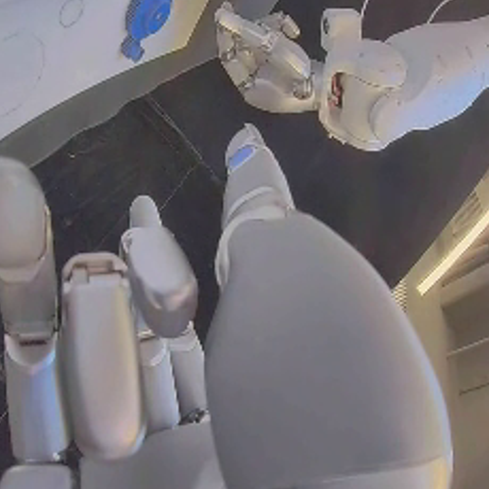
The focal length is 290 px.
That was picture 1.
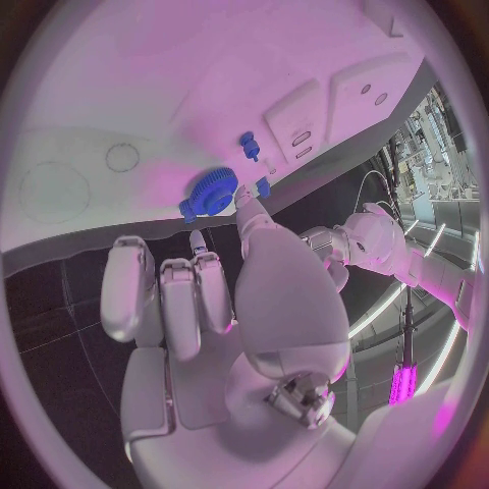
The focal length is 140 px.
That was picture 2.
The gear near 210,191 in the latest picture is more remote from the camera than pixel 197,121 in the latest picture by 0.068 m.
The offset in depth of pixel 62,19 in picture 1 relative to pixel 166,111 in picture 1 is -0.752 m.
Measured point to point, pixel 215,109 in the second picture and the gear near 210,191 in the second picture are 0.076 m apart.
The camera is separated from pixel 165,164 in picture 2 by 0.095 m.
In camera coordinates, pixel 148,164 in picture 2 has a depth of 0.084 m.
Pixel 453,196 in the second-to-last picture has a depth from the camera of 1.085 m.
